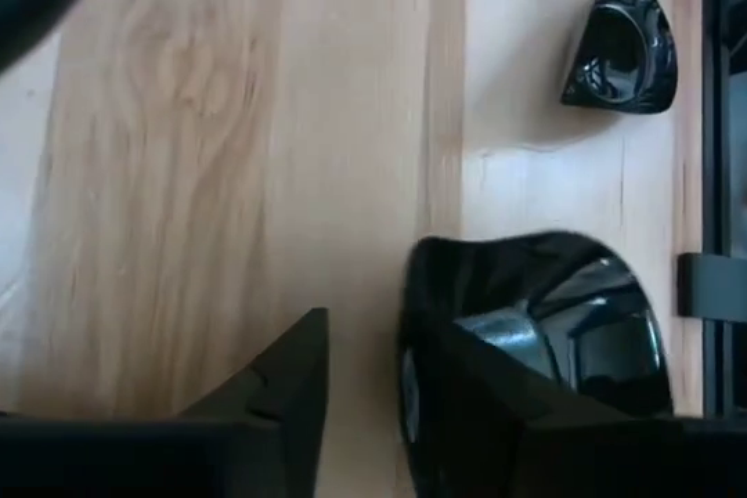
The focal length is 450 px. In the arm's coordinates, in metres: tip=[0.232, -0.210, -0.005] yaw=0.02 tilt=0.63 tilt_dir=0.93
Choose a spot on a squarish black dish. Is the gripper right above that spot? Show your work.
Squarish black dish: at (537, 332)
Where the gripper would land: (363, 330)
Error right in the picture ≈ 0.034 m
Error up in the picture ≈ -0.001 m
Picture right, in the arm's axes = (cos(yaw), sin(yaw)) = (cos(0.02), sin(0.02)) = (1.000, 0.020)
Picture up, in the arm's axes = (-sin(yaw), cos(yaw)) = (-0.020, 1.000)
Move = error right × picture right + error up × picture up = 0.034 × (1.000, 0.020) + (-0.001) × (-0.020, 1.000) = (0.034, 0.000) m
Target = tip + move = (0.232, -0.210) + (0.034, 0.000) = (0.266, -0.210) m
Distance to move = √(0.034² + 0.000²) = 0.034 m
Lined up (within 0.02 m)? 0.034 ≥ 0.02, so no
